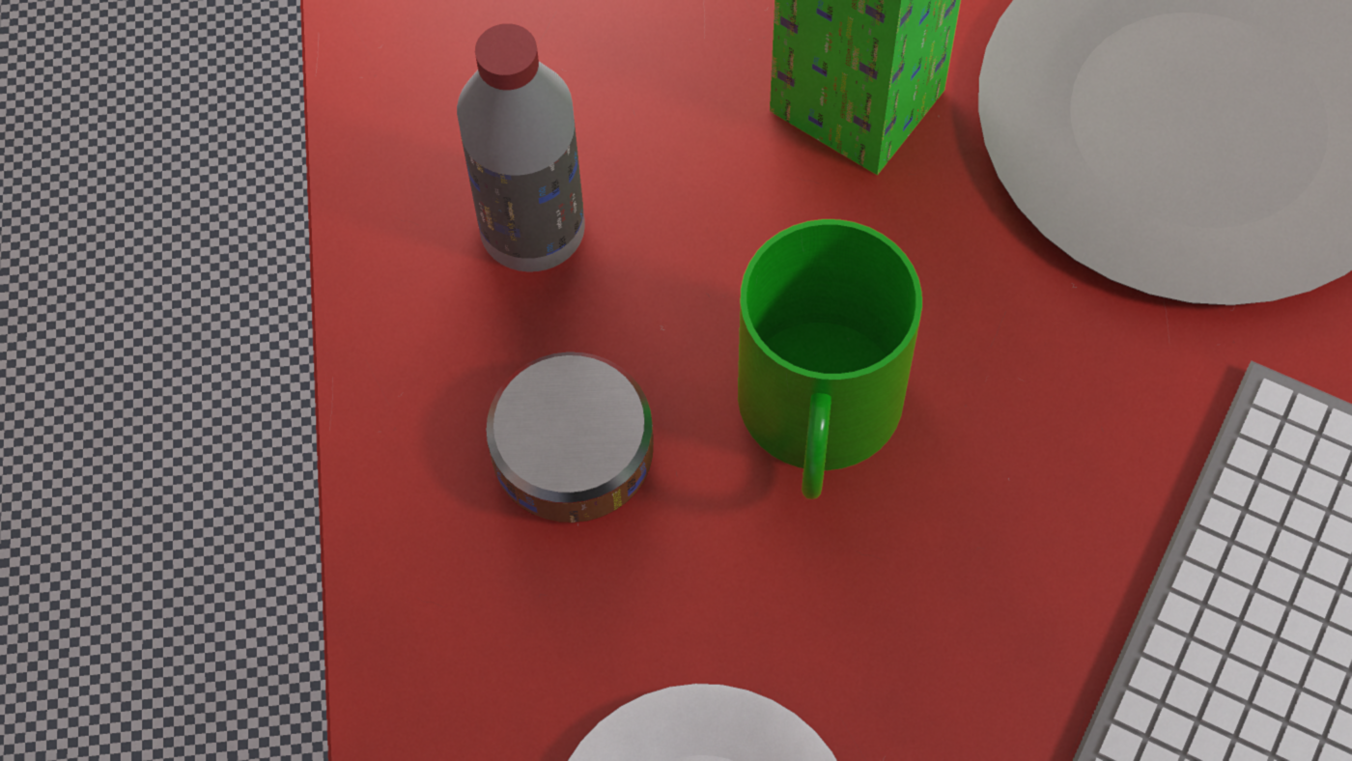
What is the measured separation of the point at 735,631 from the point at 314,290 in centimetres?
30.1

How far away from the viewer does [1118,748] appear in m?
1.016

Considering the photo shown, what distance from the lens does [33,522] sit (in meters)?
2.029

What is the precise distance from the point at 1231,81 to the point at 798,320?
29.4 centimetres

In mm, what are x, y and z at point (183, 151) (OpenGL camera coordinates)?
(-516, 241, -2211)

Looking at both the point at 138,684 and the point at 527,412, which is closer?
the point at 527,412

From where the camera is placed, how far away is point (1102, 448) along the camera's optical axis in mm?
1103

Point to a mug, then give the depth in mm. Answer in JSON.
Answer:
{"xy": [826, 326], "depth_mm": 1132}

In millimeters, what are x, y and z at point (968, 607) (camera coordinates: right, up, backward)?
(148, -115, -1066)

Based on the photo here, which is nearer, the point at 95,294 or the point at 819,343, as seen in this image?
the point at 819,343

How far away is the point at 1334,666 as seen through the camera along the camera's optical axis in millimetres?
1035

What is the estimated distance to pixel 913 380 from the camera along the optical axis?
112.2 cm

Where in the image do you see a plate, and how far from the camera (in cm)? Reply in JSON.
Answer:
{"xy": [1179, 139], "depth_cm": 118.1}

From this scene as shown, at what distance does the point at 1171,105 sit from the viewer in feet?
3.907

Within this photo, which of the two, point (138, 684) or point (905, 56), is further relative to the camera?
point (138, 684)

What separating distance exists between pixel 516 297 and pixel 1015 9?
334 mm

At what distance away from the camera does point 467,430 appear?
111.3cm

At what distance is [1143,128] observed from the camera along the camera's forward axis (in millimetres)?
1184

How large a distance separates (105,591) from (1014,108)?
1150mm
